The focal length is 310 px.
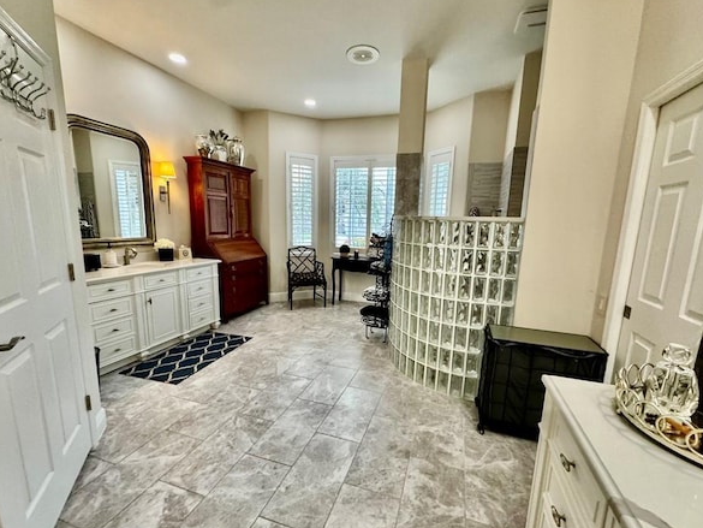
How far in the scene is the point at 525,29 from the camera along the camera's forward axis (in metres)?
2.46

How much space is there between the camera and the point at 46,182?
147 cm

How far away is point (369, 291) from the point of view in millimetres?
3750

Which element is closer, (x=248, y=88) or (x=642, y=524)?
(x=642, y=524)

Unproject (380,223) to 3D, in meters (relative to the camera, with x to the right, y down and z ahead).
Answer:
(0.46, -0.63, 4.80)

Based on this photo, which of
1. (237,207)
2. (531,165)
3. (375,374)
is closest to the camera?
(531,165)

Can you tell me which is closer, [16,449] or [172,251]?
[16,449]

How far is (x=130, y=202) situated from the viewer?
128 inches

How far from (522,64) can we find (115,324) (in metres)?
4.42

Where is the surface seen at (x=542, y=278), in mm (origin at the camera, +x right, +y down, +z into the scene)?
(1283, 98, 2009)

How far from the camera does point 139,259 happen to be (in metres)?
3.40

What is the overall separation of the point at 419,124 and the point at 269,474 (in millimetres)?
3094

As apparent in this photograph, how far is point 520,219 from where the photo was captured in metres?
2.04

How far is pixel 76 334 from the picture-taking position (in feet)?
5.52

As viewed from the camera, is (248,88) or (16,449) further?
(248,88)

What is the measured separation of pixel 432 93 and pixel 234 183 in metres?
2.82

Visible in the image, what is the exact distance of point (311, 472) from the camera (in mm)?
1677

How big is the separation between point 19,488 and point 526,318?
2.61 metres

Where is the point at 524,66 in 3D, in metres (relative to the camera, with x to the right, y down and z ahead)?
(1.63, -1.84, 2.87)

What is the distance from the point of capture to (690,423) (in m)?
0.73

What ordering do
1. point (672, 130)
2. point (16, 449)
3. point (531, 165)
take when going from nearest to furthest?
point (16, 449) < point (672, 130) < point (531, 165)

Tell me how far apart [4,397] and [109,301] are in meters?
1.76

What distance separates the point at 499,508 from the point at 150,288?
318 cm
